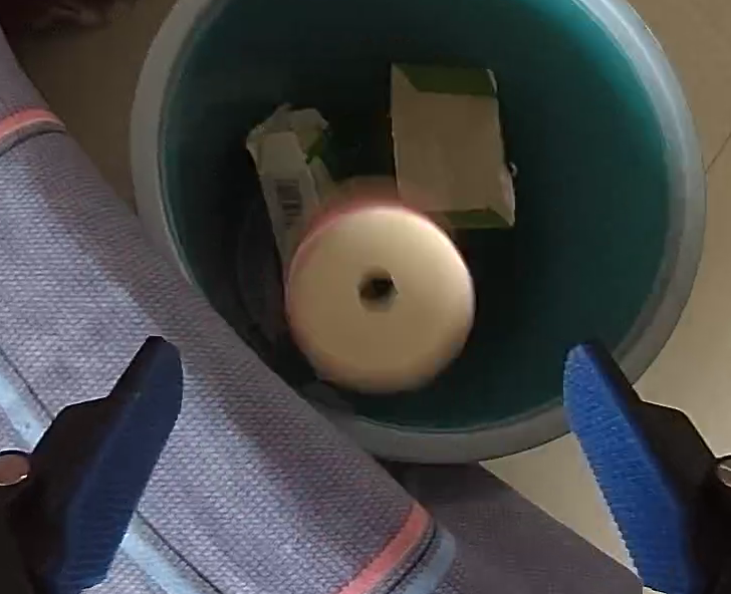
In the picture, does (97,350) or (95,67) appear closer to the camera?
(97,350)

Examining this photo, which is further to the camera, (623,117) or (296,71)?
(296,71)

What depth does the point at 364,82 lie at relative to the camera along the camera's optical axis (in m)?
0.347

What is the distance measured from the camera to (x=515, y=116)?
1.121 ft

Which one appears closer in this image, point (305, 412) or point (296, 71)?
point (305, 412)

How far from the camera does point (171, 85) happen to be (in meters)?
0.206

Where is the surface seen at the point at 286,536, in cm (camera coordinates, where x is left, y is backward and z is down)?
(1.8, -13.7, 5.7)

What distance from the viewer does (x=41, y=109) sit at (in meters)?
0.153

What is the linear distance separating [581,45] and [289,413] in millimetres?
224

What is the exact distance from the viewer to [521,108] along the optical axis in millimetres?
333

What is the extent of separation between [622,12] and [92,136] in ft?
1.833

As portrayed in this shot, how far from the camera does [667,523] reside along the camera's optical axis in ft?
0.252

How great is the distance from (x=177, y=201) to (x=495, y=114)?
18.5cm

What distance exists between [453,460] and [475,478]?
1.7 cm

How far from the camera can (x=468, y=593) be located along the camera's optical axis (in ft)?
0.471

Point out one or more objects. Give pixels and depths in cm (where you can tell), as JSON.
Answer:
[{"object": "green-and-white box", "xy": [449, 140], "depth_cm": 30.9}, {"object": "blue bin", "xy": [683, 182], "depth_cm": 23.6}, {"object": "white carton", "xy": [291, 177]}]

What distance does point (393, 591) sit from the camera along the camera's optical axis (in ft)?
0.454

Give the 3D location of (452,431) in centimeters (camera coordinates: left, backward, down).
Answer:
(-2.9, -20.9, 4.7)
